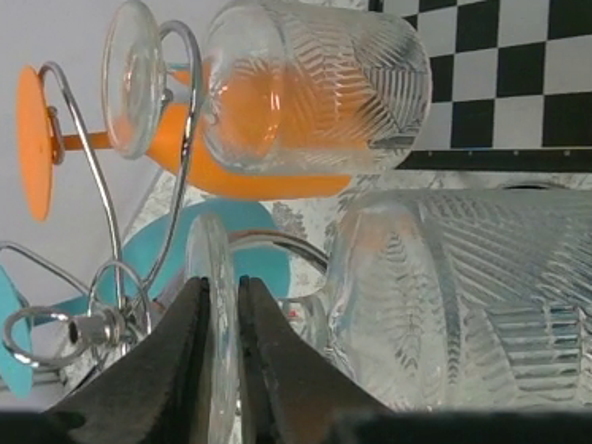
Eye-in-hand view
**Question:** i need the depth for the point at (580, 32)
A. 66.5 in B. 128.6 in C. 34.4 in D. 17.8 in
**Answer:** D.

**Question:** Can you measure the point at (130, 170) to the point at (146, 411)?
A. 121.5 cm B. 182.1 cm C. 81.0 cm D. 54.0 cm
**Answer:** C.

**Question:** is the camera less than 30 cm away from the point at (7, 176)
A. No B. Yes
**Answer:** A.

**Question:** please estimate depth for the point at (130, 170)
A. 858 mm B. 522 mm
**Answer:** A.

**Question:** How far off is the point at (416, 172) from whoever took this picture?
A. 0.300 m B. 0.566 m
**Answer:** B.

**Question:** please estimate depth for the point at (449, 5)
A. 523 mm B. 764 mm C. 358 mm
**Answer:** A.

